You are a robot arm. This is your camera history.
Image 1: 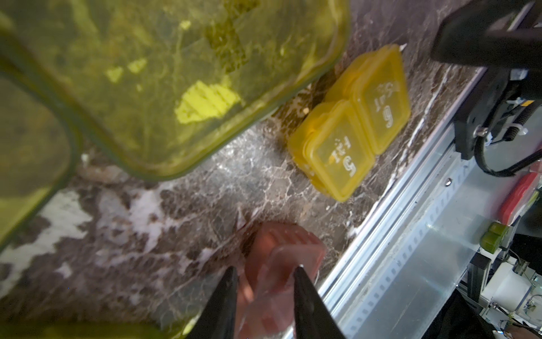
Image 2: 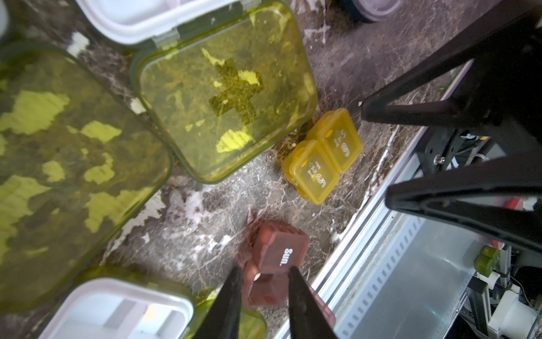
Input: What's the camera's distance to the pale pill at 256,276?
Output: About 13.4 centimeters.
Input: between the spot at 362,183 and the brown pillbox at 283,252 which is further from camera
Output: The spot at 362,183.
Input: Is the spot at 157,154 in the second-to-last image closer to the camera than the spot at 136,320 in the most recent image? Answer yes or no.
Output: Yes.
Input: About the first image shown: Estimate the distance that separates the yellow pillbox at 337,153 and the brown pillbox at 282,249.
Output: About 4.8 centimeters.
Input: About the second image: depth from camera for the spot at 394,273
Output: About 27.3 centimeters.
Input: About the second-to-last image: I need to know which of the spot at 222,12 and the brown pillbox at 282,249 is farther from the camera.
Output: The brown pillbox at 282,249.
